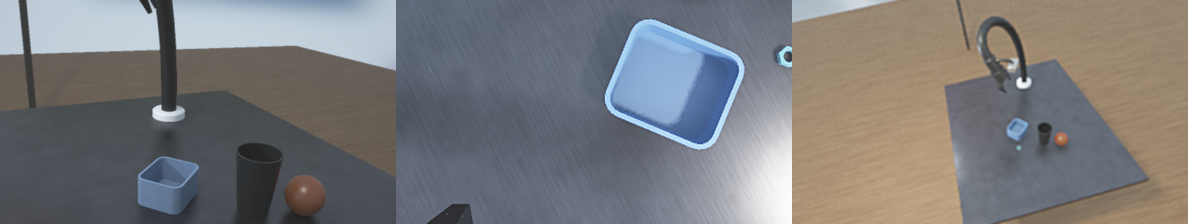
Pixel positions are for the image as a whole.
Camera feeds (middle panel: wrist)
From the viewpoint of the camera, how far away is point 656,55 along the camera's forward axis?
40.2 cm

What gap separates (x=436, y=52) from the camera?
1.393 ft

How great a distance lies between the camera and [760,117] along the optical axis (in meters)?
0.398

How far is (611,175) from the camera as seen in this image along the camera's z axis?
1.356ft

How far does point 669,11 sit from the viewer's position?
40.3 cm

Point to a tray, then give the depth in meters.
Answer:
[674,84], 0.402 meters
